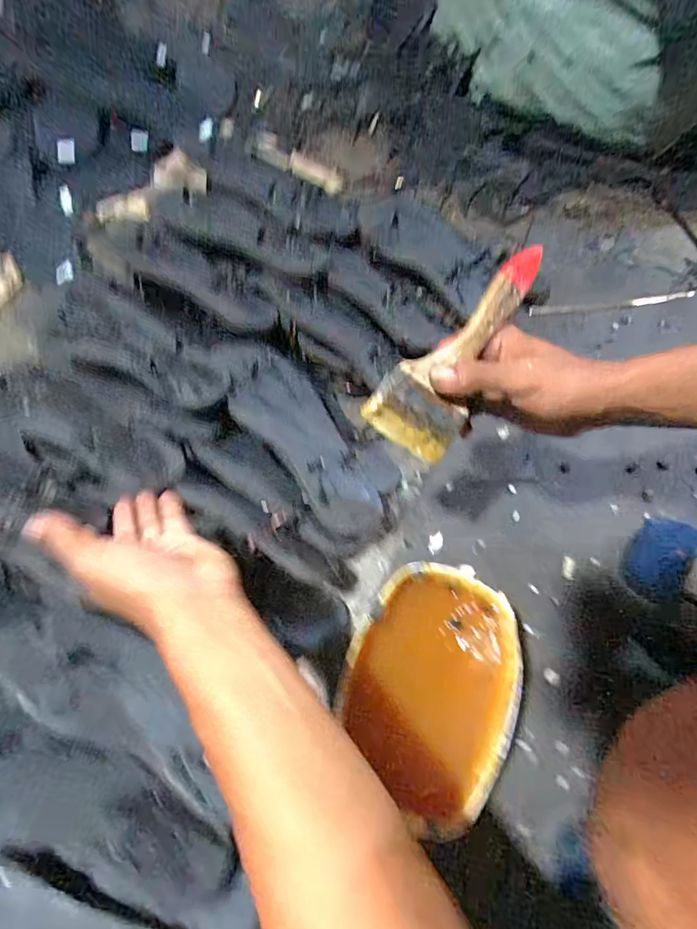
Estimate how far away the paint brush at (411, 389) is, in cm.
33.6
